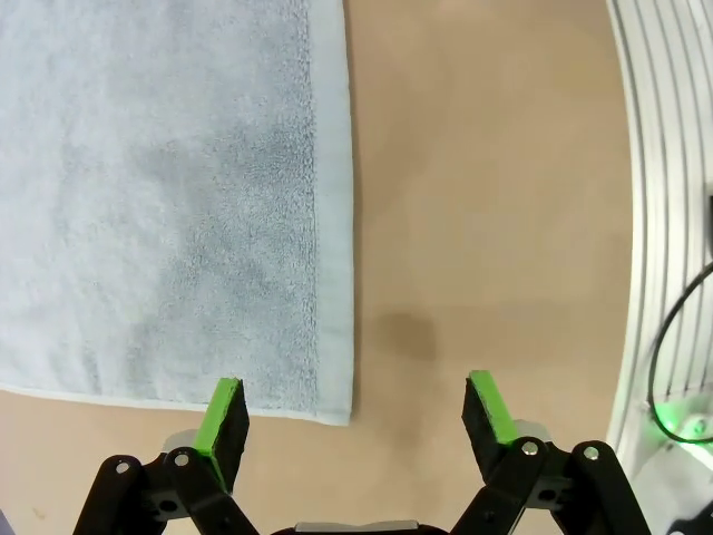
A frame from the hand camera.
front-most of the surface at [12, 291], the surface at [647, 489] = the surface at [12, 291]
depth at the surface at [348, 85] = 183 mm
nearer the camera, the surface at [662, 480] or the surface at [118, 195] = the surface at [118, 195]
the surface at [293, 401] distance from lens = 215 mm
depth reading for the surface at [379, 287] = 200 mm
